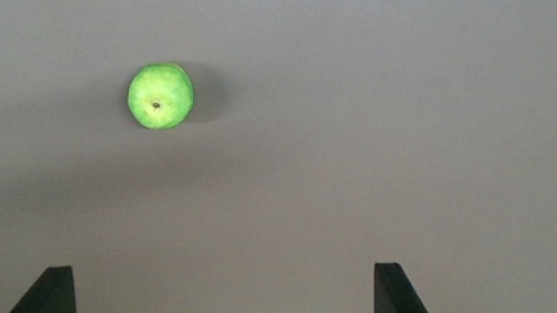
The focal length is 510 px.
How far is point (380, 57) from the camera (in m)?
0.648
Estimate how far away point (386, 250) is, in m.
0.697
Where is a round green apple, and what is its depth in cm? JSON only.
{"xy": [160, 94], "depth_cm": 57.8}
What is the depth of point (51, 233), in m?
0.675
